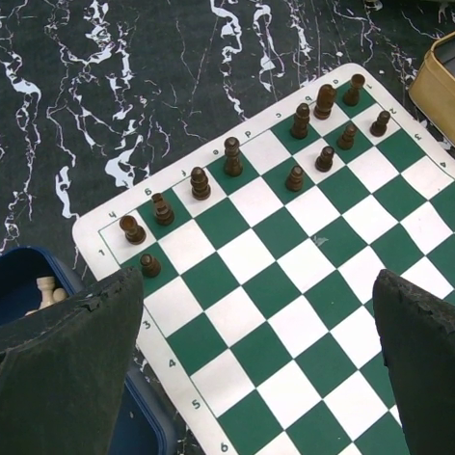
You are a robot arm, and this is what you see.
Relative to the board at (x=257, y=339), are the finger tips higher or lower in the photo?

Higher.

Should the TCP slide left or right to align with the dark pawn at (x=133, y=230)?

Left.

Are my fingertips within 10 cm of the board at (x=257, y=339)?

No.

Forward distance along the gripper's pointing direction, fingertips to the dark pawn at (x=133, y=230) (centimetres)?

About 13.5 cm.

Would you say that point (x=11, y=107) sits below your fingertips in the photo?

No.

